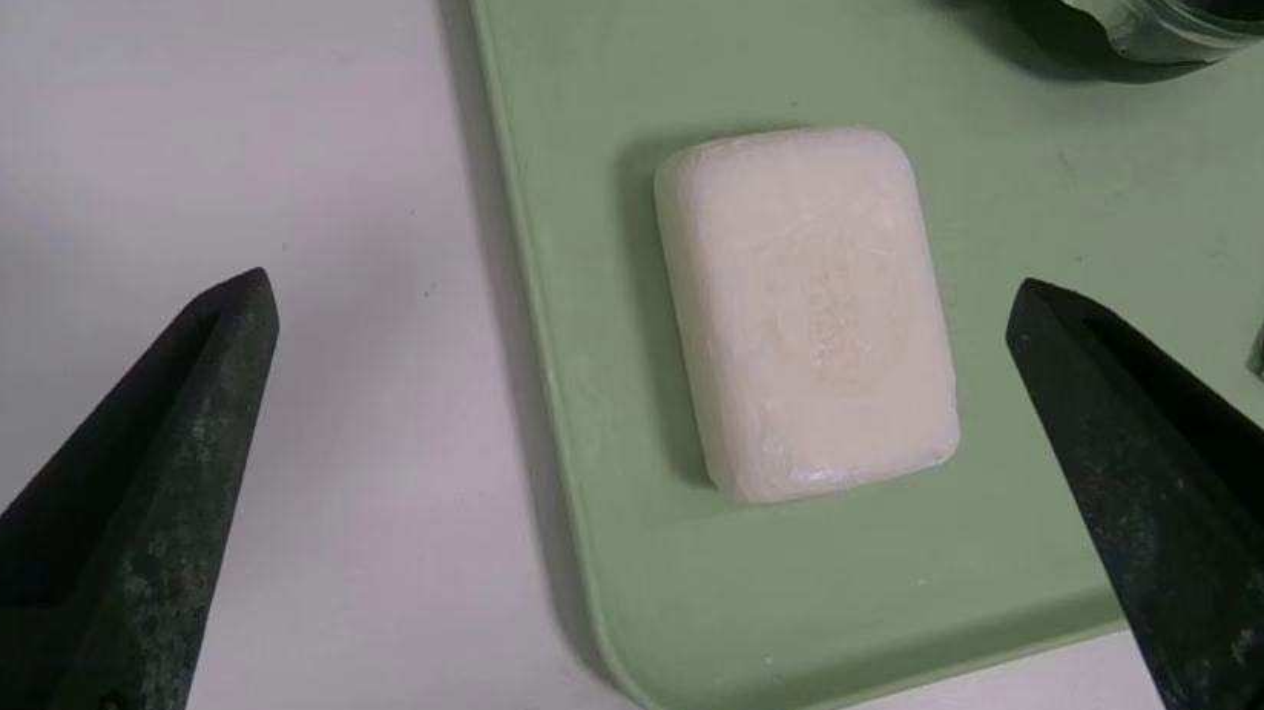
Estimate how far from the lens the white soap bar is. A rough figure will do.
23 centimetres

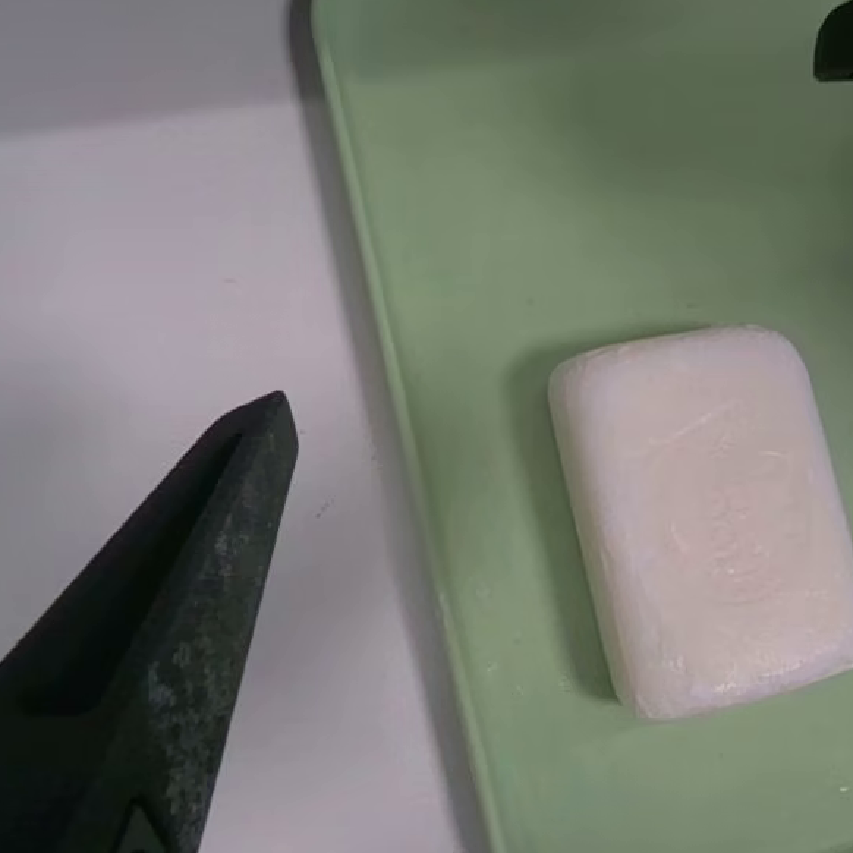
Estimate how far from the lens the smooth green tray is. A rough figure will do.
25 centimetres

